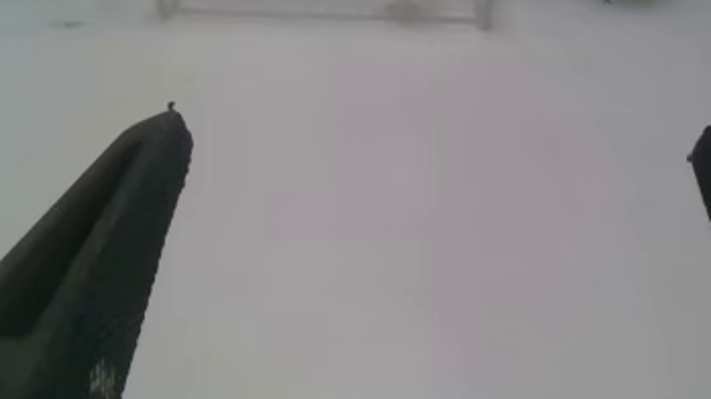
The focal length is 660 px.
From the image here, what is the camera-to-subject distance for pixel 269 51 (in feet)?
1.454

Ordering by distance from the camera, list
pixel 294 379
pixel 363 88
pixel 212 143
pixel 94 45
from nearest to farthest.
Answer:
pixel 294 379 < pixel 212 143 < pixel 363 88 < pixel 94 45

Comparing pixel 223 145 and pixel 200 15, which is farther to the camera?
pixel 200 15

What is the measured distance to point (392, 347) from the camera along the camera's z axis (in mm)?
285

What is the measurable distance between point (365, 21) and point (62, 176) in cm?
22.8

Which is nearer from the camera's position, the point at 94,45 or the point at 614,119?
the point at 614,119

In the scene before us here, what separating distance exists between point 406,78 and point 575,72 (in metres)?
0.113

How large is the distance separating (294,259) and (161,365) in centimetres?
7.5

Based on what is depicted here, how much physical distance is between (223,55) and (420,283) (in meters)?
0.224

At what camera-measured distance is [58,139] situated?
1.248ft

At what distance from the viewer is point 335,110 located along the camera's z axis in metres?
0.397

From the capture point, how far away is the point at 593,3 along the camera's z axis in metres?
0.493

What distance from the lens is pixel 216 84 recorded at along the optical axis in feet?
1.373

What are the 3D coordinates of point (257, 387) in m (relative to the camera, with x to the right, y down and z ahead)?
(-0.039, 0.076, 0.272)

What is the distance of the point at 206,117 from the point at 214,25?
4.18 inches

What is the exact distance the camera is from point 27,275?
3.37 inches

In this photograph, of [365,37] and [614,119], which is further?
[365,37]

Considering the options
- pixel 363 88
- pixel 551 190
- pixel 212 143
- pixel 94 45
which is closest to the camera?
pixel 551 190

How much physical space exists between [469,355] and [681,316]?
100 millimetres

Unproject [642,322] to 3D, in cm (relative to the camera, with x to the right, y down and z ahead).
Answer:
(12.8, 5.5, 29.1)

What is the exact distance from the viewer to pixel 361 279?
1.015 ft

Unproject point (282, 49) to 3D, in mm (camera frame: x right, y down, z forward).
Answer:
(-49, -101, 445)

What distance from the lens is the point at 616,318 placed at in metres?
0.292
